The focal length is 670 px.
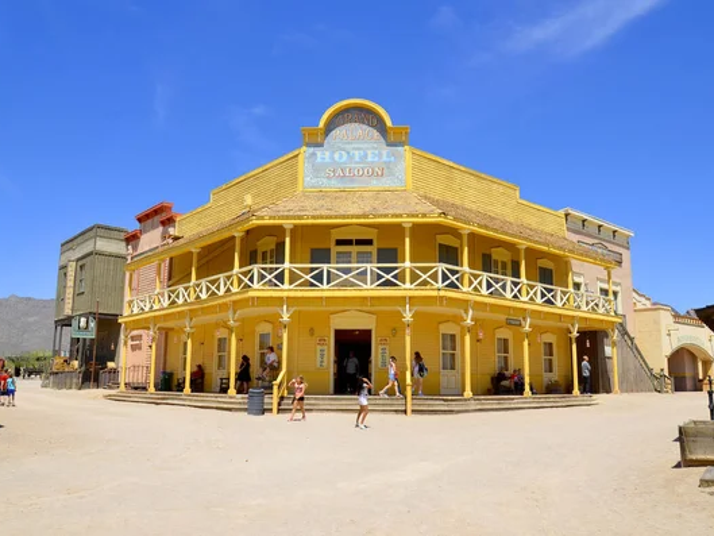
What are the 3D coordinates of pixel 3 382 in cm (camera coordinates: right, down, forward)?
(-1107, 359, 2112)

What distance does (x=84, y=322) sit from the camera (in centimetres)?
3260

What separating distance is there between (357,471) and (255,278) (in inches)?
424

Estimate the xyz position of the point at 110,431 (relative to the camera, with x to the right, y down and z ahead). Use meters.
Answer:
(-5.26, 3.48, 14.30)

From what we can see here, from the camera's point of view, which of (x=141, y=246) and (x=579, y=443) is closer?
(x=579, y=443)

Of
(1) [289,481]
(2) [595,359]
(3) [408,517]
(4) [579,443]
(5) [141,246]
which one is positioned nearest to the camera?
(3) [408,517]

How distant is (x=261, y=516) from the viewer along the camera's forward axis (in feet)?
23.4

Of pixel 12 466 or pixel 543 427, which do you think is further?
pixel 543 427

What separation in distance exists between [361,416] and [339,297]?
4.25 metres

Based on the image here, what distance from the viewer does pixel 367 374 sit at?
71.4 ft

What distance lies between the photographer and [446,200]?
22991mm

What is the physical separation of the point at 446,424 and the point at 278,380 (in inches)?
192

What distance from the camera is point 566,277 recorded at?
88.4 feet

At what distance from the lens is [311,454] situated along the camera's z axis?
38.4 ft

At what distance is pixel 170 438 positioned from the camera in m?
13.4

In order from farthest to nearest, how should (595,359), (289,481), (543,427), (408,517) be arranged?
(595,359) > (543,427) > (289,481) > (408,517)

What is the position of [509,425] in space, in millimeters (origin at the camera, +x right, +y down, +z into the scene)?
(3629, 3756, 15733)

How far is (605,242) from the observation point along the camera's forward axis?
3183 centimetres

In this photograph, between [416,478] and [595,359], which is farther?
[595,359]

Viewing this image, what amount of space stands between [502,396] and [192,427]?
9884 mm

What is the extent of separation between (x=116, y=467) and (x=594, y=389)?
2222 centimetres

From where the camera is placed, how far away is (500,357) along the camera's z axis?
932 inches

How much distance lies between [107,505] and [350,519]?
2772 millimetres
